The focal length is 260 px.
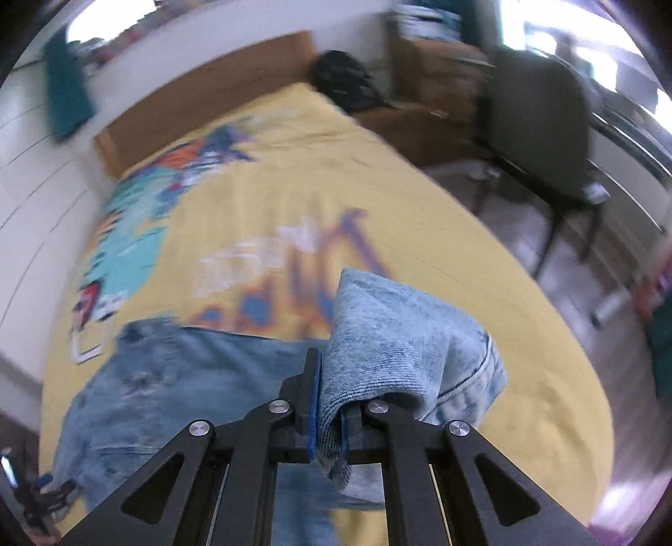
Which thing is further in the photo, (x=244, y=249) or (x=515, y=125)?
(x=515, y=125)

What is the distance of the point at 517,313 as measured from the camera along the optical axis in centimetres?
29.4

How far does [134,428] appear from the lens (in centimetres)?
27.3

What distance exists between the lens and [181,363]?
0.335 meters

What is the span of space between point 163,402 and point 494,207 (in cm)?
159.1

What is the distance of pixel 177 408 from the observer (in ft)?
0.954

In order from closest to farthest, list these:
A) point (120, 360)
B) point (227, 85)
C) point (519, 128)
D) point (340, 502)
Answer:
point (340, 502) < point (120, 360) < point (519, 128) < point (227, 85)

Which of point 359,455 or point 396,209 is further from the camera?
point 396,209

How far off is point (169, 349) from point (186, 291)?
5.28 inches

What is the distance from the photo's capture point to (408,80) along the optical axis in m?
1.102

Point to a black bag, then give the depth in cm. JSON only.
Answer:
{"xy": [344, 80], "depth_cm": 107.8}

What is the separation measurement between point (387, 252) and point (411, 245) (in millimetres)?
45

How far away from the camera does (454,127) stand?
4.123ft

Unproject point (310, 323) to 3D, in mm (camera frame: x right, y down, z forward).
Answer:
(-28, 50, 348)

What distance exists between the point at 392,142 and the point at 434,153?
1.036 ft

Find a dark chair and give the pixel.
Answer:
(542, 122)

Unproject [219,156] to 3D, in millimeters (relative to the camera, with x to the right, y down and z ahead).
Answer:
(-464, -536, 914)

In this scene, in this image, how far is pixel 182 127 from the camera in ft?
3.794

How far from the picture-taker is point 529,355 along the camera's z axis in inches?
10.01
